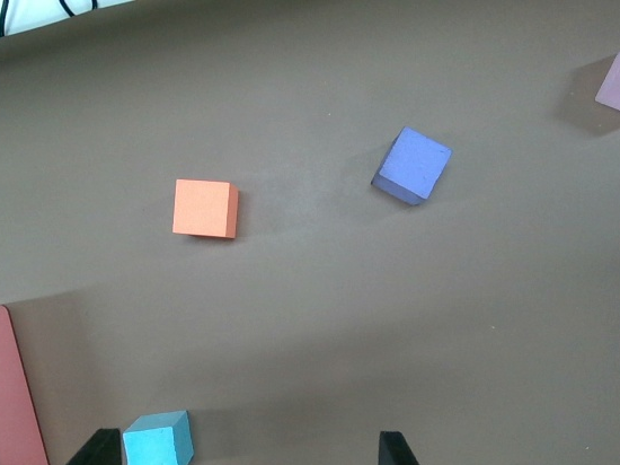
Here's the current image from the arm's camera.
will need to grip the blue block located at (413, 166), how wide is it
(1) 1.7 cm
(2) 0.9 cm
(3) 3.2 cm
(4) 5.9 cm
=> 4
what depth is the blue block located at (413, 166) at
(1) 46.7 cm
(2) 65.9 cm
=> 1
